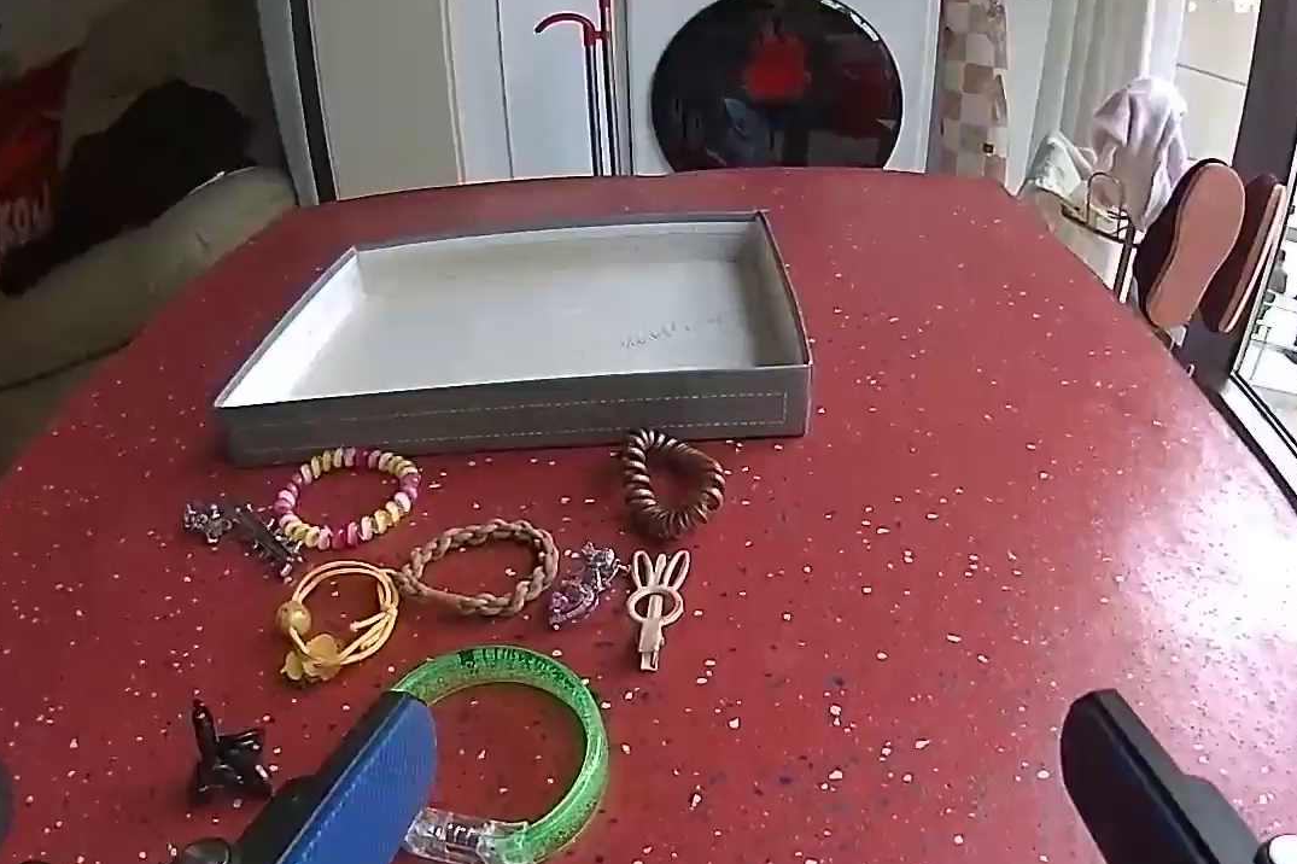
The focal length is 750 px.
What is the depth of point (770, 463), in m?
0.320
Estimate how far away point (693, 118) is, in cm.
133.3
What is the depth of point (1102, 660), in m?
0.234
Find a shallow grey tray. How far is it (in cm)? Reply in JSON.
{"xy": [539, 337], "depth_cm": 40.0}
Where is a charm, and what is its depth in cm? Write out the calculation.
Location: (600, 566)
Opposite edges: (549, 625), (607, 548)
Size in pixels = √((607 - 549)² + (625 - 548)²) = 96 px
Real size ≈ 3.4 cm
Distance from the camera = focal length × real size / size in pixels = 750 × 3.4 / 96 = 26.6 cm
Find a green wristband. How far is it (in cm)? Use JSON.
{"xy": [447, 838], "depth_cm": 17.0}
